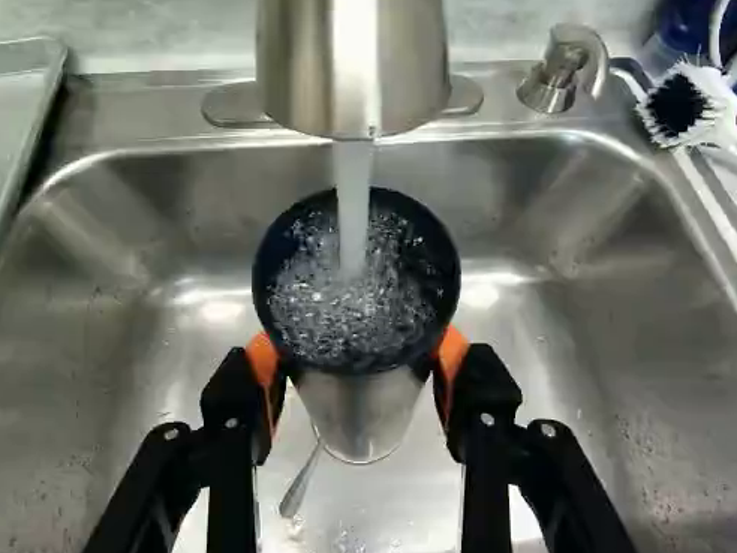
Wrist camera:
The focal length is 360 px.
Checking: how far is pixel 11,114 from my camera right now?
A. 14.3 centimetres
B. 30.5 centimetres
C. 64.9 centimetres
B

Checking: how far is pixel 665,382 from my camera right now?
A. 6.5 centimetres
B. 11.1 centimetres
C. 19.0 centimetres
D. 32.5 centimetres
D

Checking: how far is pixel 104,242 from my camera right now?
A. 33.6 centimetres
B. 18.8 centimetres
A

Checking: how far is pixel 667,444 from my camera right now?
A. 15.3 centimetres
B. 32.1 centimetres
B

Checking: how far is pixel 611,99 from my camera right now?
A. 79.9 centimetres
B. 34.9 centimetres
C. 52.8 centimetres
B

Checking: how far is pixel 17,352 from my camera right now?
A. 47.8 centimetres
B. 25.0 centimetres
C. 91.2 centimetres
B

